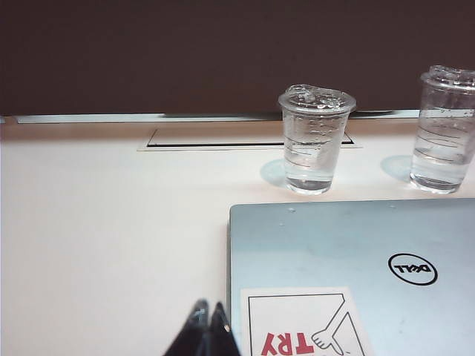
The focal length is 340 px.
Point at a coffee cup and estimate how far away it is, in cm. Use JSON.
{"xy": [315, 141], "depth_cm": 41.4}
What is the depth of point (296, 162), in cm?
43.8
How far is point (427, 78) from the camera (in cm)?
41.8
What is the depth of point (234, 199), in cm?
44.6
